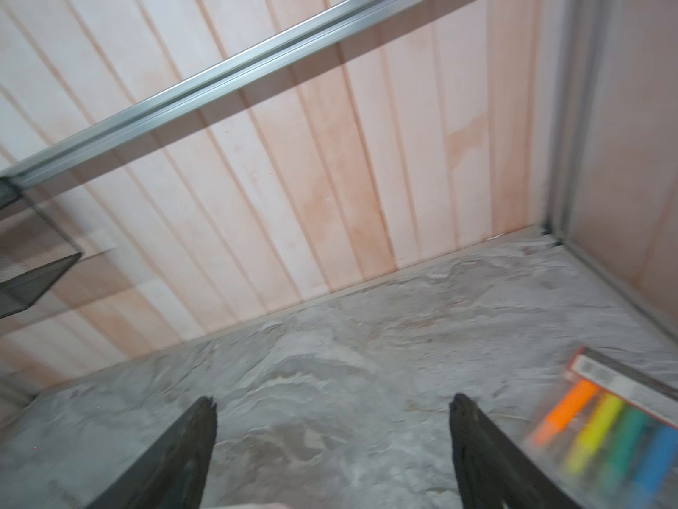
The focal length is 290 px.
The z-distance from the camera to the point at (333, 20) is 12 in.
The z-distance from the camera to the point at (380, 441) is 14 in.
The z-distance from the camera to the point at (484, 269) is 19 in.
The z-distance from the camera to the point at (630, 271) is 17 in.
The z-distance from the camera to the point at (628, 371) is 12 in.
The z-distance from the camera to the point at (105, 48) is 13 in.
